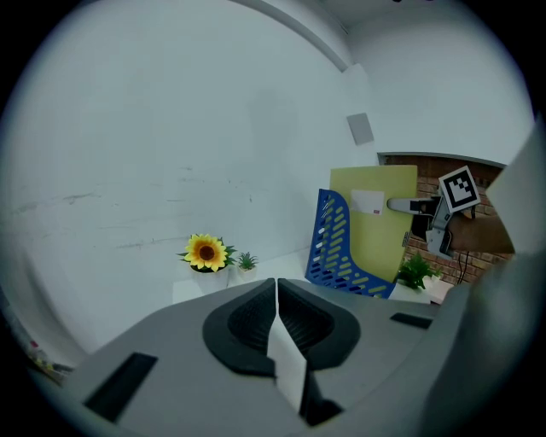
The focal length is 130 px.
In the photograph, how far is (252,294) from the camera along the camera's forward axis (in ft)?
0.254

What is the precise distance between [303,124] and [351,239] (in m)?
0.524

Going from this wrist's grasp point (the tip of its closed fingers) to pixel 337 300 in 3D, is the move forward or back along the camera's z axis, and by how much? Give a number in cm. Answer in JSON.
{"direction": "back", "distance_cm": 4.4}

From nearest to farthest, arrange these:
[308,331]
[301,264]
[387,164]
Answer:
[308,331]
[301,264]
[387,164]

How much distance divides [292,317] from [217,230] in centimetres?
36.7

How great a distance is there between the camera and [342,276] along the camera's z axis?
306 mm

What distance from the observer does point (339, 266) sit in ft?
1.038

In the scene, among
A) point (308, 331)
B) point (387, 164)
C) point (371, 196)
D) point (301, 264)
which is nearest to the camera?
point (308, 331)

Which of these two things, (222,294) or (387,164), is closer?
(222,294)

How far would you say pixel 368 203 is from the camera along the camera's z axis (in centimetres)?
27.4

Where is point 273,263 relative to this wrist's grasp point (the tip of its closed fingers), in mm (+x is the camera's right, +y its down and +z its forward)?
(-6, 135, 392)

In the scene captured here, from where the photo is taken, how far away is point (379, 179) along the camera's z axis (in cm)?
24.7

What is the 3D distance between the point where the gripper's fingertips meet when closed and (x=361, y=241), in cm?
28.7

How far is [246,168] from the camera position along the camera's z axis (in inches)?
16.06

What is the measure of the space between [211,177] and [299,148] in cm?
38.1

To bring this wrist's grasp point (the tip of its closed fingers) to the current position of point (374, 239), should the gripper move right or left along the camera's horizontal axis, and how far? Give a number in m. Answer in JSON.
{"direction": "right", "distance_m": 0.240}

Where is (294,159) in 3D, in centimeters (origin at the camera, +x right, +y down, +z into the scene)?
(9.2, -24.3, 51.1)

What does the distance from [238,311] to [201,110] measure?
47.7 cm

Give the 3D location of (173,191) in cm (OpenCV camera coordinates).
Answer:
(-27.6, -7.0, 30.3)

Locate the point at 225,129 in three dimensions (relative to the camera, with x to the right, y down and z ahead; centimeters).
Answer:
(-14.8, -27.4, 34.4)

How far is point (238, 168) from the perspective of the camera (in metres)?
0.394

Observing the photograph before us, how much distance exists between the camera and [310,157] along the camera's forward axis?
22.03 inches

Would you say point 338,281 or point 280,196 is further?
point 280,196

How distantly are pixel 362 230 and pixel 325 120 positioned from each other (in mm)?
638

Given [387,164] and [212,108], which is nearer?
[212,108]

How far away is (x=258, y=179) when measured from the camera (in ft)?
1.442

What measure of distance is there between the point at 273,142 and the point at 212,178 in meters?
0.261
